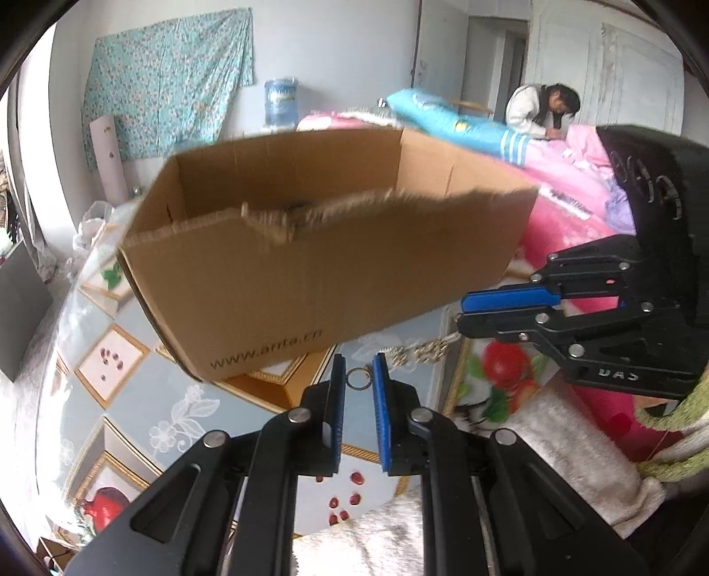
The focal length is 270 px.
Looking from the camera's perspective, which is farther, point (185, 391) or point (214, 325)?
point (185, 391)

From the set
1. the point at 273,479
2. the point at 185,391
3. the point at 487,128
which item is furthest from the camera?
the point at 487,128

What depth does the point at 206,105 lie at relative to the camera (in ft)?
4.56

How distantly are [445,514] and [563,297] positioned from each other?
0.15m

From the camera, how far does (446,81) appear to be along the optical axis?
2.08 m

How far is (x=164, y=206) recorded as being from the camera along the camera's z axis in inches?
6.36

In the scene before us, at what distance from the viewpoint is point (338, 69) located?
165.7cm

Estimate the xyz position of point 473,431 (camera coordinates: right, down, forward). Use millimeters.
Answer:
(76, 85, 147)

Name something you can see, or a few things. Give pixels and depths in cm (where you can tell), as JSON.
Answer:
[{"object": "chain", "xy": [421, 350]}, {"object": "small ring", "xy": [357, 379]}, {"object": "cardboard box", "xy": [328, 266], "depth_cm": 13.7}]

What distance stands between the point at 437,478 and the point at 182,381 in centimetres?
17.5

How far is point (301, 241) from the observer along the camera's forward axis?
0.12 meters

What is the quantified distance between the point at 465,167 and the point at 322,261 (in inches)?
8.56

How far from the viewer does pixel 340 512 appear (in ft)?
0.36

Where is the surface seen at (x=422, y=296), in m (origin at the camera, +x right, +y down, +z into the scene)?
(0.051, -0.001, 0.200)

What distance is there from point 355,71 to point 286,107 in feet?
2.50

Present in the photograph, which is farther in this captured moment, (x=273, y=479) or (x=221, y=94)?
(x=221, y=94)

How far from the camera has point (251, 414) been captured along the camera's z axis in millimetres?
148

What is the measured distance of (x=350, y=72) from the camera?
1714 mm
